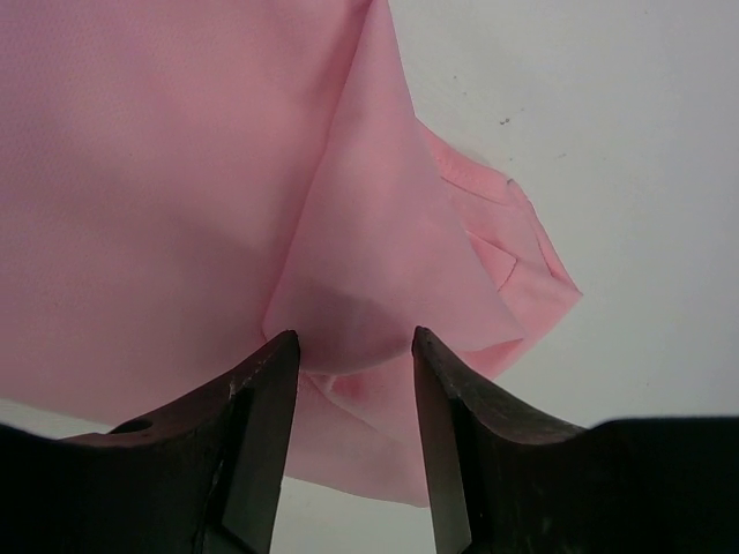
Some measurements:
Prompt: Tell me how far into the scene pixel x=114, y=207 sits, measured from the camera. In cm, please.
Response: 15.3 cm

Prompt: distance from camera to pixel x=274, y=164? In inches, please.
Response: 6.8 in

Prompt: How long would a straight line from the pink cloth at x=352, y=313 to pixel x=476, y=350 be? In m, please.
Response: 0.085 m

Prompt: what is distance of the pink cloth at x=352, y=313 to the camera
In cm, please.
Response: 18.4 cm

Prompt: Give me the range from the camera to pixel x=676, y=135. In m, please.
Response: 0.283 m

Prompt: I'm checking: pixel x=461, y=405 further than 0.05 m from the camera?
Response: yep

